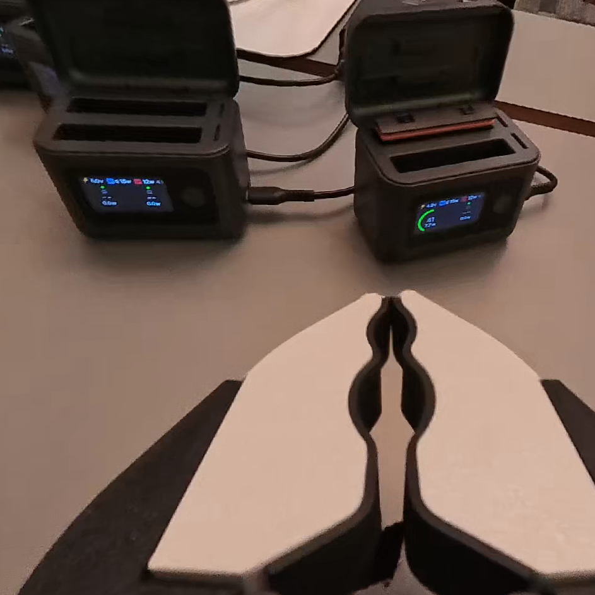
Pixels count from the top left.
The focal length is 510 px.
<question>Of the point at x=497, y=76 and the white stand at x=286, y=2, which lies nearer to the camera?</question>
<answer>point at x=497, y=76</answer>
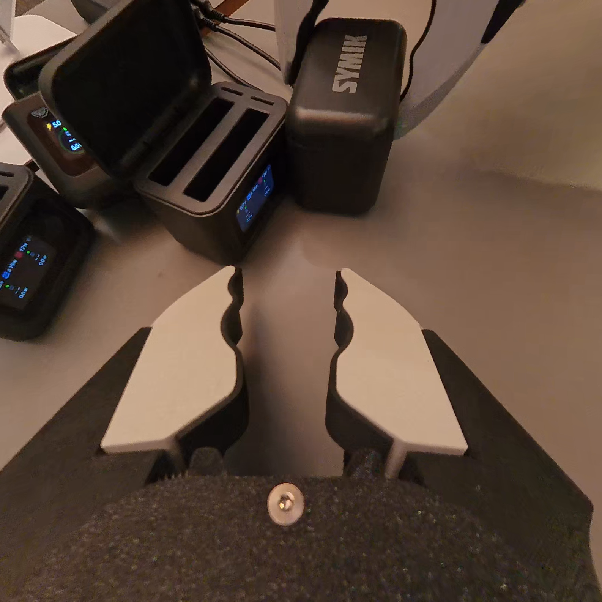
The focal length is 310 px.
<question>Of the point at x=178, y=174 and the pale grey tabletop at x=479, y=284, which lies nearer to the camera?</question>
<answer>point at x=178, y=174</answer>
